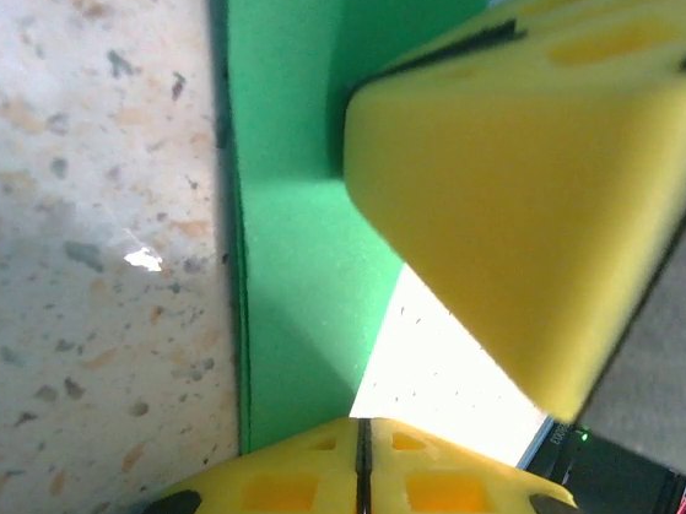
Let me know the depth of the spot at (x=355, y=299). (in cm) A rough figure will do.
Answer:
Depth: 8 cm.
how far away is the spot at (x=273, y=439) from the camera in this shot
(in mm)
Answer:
About 76 mm from the camera.
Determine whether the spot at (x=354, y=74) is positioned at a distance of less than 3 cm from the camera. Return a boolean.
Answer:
false
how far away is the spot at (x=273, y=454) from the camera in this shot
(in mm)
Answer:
I'd estimate 72 mm.
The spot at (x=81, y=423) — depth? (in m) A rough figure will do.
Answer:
The depth is 0.05 m.
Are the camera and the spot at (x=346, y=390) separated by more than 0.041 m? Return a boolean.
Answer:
true
